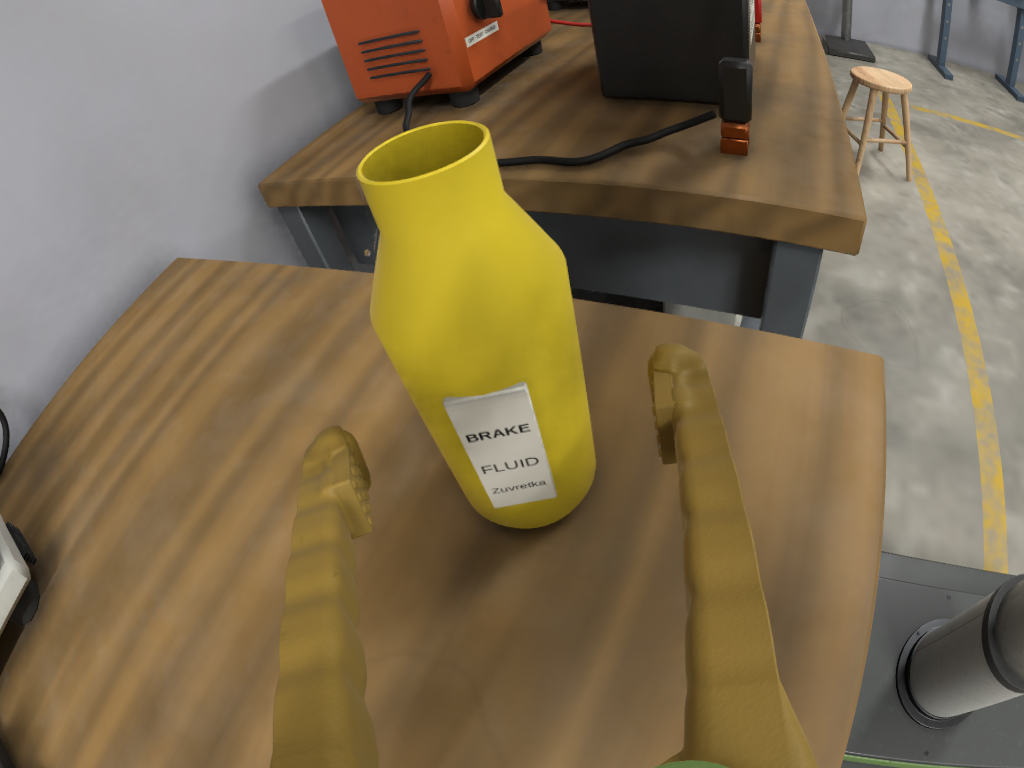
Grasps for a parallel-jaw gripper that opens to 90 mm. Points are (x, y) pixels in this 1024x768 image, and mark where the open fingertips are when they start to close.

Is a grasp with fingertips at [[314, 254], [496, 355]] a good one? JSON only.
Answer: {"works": false, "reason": "slips"}

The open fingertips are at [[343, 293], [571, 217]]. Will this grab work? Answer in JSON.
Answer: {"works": true}

